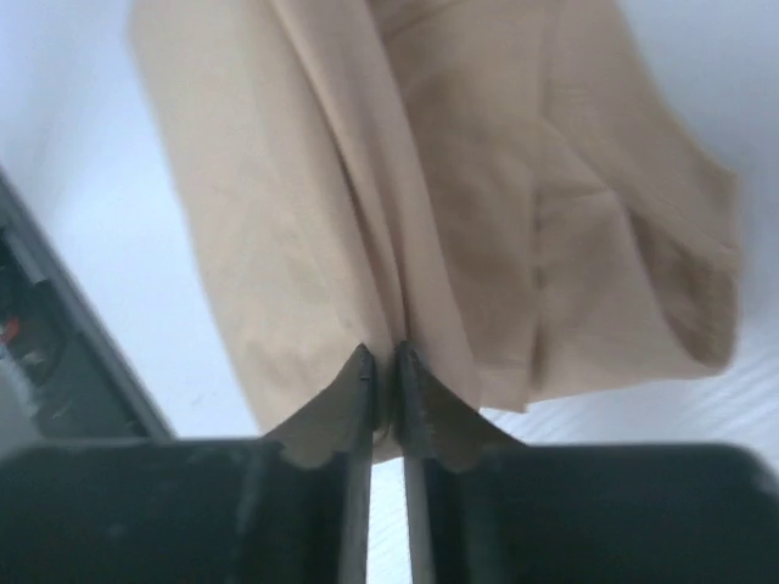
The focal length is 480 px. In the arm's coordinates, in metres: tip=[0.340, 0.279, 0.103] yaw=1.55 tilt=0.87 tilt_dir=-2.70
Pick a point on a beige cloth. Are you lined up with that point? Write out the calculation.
Beige cloth: at (466, 179)
Going straight down, the gripper lands at: (467, 318)
Offset right in the picture ≈ -0.003 m
Offset up in the picture ≈ 0.063 m
Picture right, in the arm's axes = (cos(yaw), sin(yaw)) = (cos(1.55), sin(1.55)) = (0.021, 1.000)
Picture up, in the arm's axes = (-sin(yaw), cos(yaw)) = (-1.000, 0.021)
Move = offset right × picture right + offset up × picture up = -0.003 × (0.021, 1.000) + 0.063 × (-1.000, 0.021) = (-0.063, -0.002) m
Goal = tip + move = (0.340, 0.279) + (-0.063, -0.002) = (0.277, 0.277) m
Length of the move = √((-0.063)² + (-0.002)²) = 0.063 m
Lined up (within 0.02 m)? 0.063 ≥ 0.02, so no
